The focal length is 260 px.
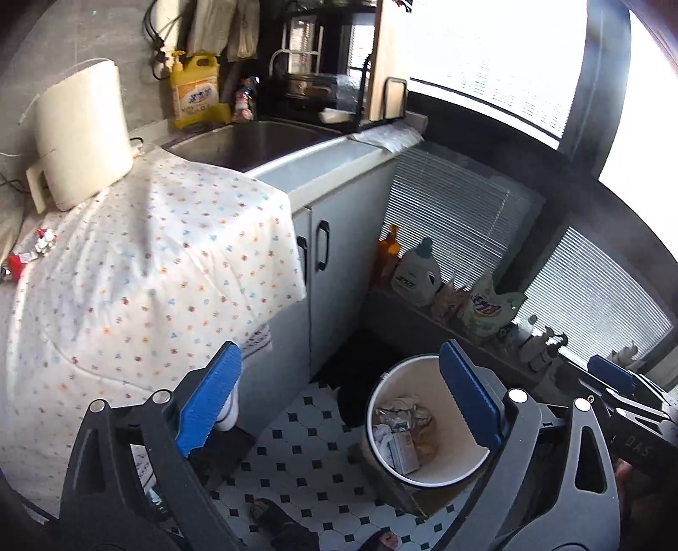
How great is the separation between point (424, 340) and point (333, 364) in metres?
0.417

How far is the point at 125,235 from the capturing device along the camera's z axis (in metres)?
0.248

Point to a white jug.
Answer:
(80, 132)

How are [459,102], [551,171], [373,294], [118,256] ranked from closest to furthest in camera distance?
1. [118,256]
2. [551,171]
3. [459,102]
4. [373,294]

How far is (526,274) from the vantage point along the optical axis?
0.675 metres

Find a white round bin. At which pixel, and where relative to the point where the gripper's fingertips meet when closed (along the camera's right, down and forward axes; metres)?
(417, 377), offset (0.159, 0.178, 0.345)

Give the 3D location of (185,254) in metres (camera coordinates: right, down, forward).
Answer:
(-0.157, -0.017, 0.235)

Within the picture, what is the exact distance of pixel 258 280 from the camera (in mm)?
336

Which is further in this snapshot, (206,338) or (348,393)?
(348,393)

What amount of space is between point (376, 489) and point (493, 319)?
76.5 centimetres

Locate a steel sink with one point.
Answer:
[254,144]

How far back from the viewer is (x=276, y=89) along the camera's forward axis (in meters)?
0.564

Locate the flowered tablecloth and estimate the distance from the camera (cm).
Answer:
(148,276), 20.7 cm

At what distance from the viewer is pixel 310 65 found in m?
0.649

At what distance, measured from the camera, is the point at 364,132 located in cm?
52.9

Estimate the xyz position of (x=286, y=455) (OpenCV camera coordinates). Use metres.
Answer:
(-0.201, 0.713, 0.814)

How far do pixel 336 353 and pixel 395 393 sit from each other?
0.646 metres

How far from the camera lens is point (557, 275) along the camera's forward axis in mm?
600

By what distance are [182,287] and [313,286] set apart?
1.143ft

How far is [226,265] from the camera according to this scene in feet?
0.905

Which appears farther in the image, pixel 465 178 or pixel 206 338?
pixel 465 178
